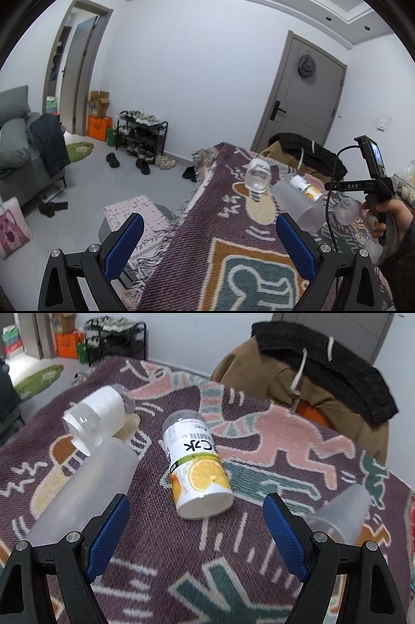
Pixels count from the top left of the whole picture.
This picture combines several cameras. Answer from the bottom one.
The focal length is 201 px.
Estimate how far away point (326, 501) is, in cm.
25.1
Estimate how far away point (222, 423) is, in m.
0.33
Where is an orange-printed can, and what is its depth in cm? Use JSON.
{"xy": [198, 473], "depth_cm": 19.3}
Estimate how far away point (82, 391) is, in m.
0.32
